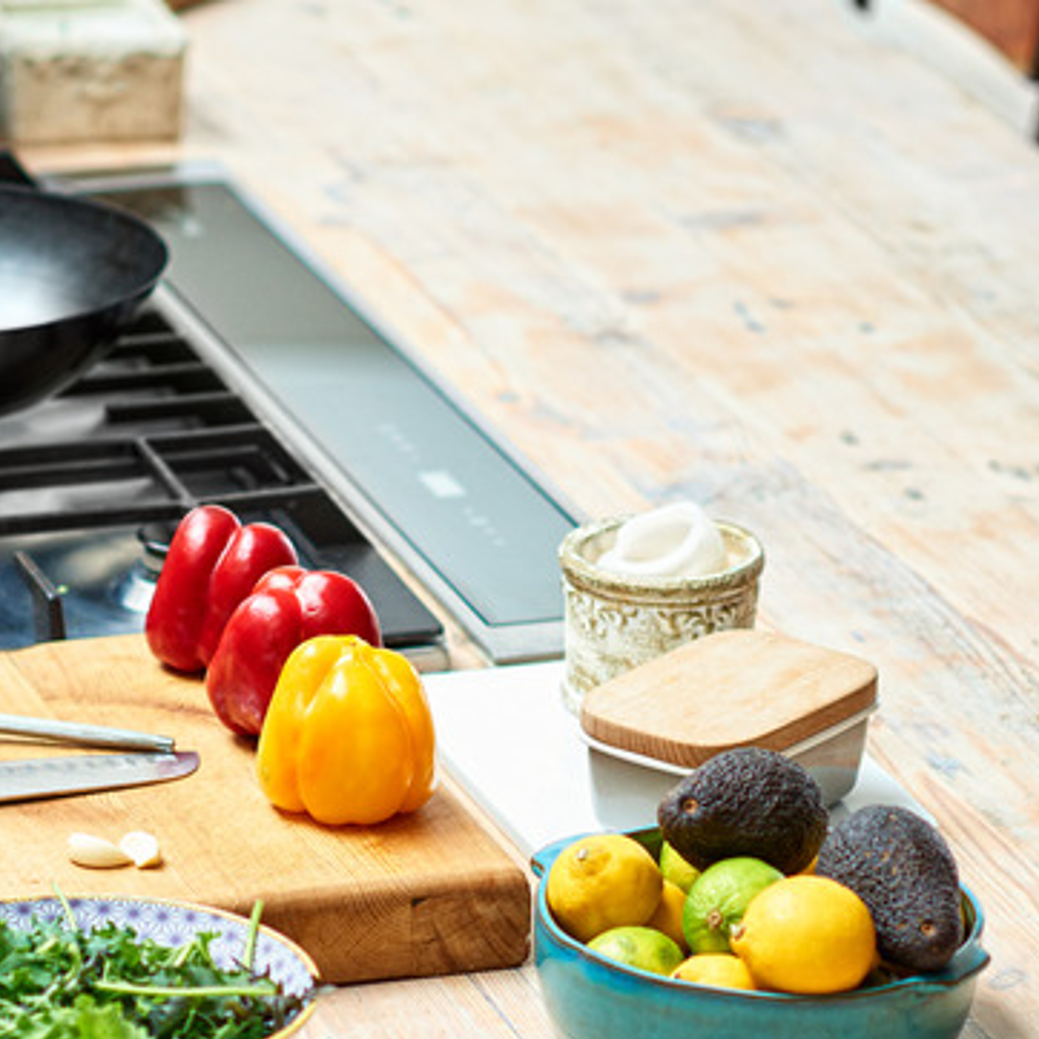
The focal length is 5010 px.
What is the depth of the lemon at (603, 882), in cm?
236.5
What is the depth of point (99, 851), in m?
2.46
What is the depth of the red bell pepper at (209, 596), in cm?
266.0
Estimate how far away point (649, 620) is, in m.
2.58
